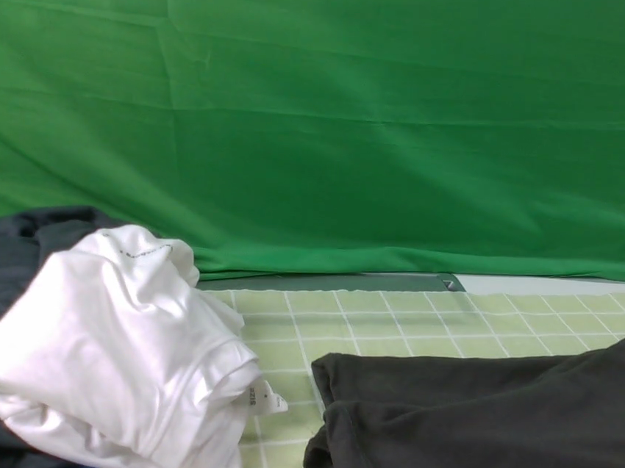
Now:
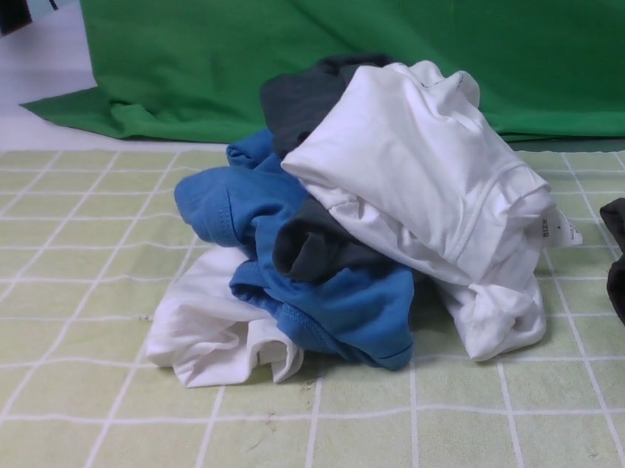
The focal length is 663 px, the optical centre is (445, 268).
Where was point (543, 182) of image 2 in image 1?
[249, 356]
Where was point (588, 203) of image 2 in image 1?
[303, 351]
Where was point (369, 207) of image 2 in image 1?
[53, 412]
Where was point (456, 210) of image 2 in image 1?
[151, 406]
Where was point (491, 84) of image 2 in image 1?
[216, 218]
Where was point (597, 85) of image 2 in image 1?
[320, 225]
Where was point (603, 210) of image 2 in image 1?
[314, 364]
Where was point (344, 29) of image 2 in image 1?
[52, 160]
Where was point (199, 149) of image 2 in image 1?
out of view
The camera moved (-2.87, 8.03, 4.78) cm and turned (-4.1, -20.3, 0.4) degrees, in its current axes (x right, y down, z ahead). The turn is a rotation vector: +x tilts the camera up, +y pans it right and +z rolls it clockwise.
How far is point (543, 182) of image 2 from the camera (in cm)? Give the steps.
Match in image 1: (249, 356)
Lens distortion: small
Without the rotation = (249, 356) rotated by (4.1, 20.3, -0.4) degrees = (490, 306)
Parallax in y = 306 − 182 = 124 px
Pixels from centre = 306 − 268 = 38 px
Depth = (focal length × move down − pixels from centre × move ahead) ÷ parallax = (663 × 8.03 − 38 × 4.78) ÷ 124 = (5323.89 − 181.64) ÷ 124 = 5142.25 ÷ 124 = 41.5 cm
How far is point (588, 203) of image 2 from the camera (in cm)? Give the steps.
Match in image 1: (303, 351)
Lens distortion: small
Without the rotation = (303, 351) rotated by (4.1, 20.3, -0.4) degrees = (541, 302)
Parallax in y = 302 − 203 = 99 px
Pixels from centre = 302 − 268 = 34 px
Depth = (focal length × move down − pixels from centre × move ahead) ÷ parallax = (663 × 8.03 − 34 × 4.78) ÷ 99 = (5323.89 − 162.52) ÷ 99 = 5161.37 ÷ 99 = 52.1 cm
